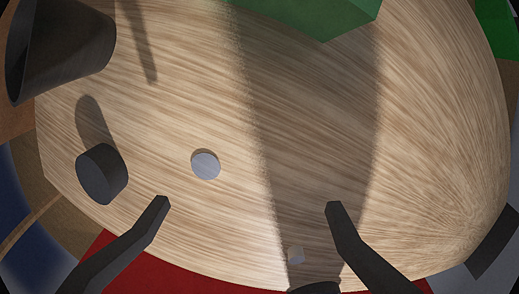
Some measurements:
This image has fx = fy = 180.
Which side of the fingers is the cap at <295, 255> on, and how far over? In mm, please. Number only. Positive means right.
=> 44
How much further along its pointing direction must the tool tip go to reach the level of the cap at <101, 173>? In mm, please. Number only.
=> 12
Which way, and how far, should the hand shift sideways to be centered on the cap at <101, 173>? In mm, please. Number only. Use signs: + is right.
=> -118
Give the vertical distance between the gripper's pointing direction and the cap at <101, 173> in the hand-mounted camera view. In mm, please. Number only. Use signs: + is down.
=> -6
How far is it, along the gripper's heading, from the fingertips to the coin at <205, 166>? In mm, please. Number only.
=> 41
